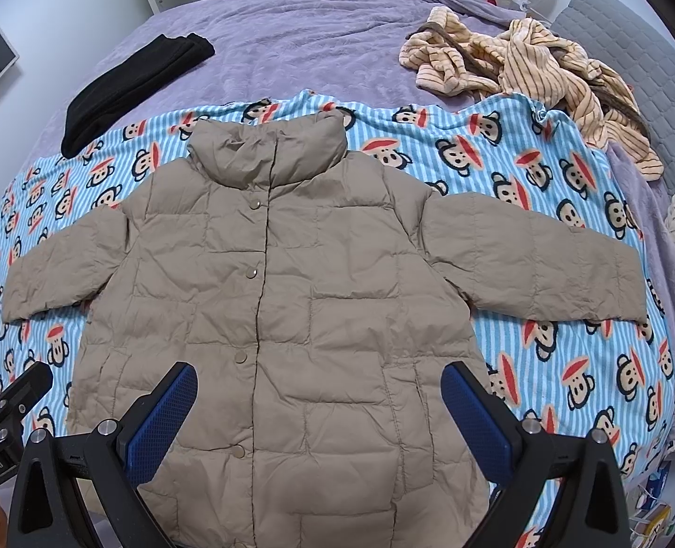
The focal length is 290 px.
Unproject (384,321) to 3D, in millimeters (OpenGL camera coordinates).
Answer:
(52, -52, -312)

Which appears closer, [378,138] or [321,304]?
[321,304]

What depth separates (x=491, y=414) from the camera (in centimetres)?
7.5

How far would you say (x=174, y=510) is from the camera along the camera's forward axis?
204mm

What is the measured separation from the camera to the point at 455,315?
0.316 m

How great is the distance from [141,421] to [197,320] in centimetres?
26.4

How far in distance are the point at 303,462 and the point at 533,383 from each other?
311 millimetres

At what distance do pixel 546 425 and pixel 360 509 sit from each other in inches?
10.79

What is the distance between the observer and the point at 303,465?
0.801ft

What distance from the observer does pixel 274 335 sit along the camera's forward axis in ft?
1.008

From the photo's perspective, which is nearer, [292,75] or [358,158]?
[358,158]

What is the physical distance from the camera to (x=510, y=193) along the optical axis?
15.43 inches

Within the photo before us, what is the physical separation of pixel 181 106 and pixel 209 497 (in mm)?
693

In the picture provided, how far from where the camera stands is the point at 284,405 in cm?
26.8

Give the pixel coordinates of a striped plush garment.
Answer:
(537,70)

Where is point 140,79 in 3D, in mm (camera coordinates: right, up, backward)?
(-476, 495, -468)

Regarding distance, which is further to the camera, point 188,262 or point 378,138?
point 378,138

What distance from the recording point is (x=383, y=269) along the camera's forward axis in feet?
1.122
